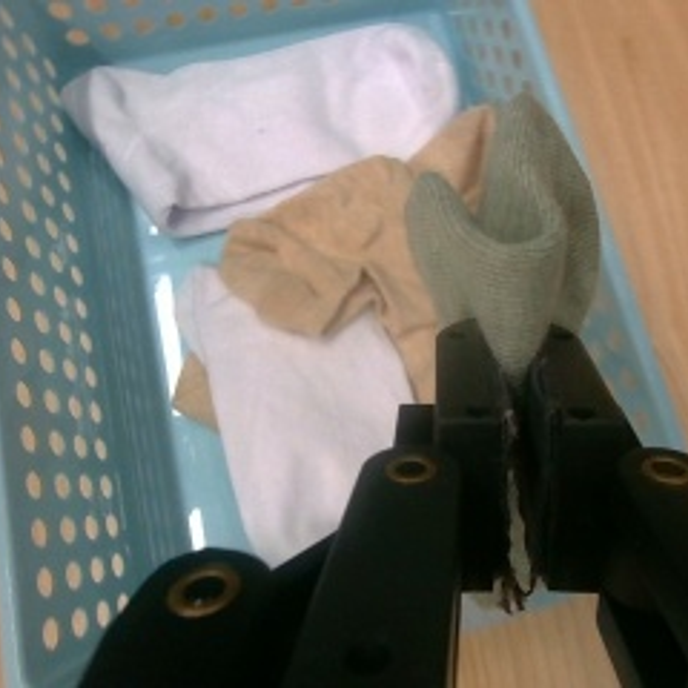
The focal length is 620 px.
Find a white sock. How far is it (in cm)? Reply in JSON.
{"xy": [216, 136], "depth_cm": 29.2}
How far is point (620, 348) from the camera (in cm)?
21.9
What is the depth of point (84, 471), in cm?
22.9
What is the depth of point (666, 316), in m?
0.303
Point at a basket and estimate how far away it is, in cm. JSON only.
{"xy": [101, 471], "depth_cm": 24.1}
